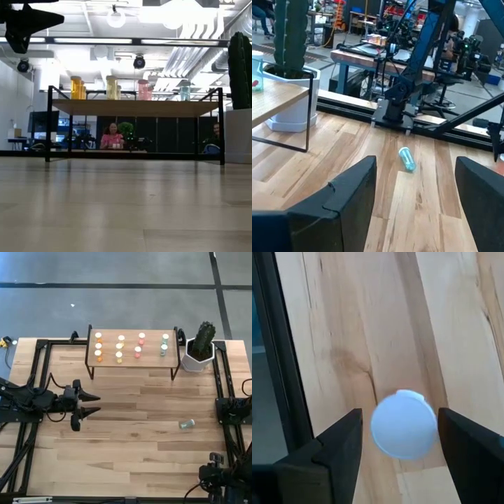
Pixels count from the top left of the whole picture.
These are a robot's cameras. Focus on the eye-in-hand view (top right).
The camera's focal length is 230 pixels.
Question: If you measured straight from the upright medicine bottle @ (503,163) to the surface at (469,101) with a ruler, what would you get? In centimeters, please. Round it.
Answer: ~337cm

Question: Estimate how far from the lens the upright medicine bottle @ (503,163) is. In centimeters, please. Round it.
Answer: ~55cm

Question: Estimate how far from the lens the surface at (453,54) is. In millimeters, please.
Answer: ~1674mm

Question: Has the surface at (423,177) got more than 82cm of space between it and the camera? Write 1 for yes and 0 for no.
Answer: 0

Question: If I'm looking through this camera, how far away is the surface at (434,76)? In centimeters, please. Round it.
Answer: ~155cm

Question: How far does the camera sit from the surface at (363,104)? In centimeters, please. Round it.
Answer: ~79cm

